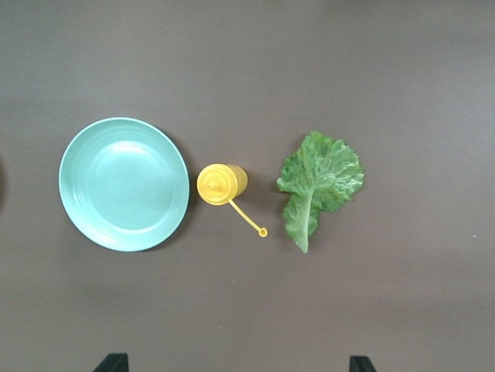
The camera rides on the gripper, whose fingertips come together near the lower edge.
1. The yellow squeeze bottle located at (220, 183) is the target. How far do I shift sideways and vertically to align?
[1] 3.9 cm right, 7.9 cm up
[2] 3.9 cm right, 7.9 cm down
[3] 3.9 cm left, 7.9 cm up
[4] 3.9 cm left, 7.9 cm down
[3] 3.9 cm left, 7.9 cm up
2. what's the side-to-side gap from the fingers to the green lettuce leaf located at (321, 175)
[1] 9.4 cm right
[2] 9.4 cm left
[1] 9.4 cm right
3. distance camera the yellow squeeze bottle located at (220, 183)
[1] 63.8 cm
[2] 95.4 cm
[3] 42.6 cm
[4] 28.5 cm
[3] 42.6 cm
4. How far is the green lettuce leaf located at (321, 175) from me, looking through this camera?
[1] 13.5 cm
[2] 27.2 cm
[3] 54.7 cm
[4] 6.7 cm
[3] 54.7 cm
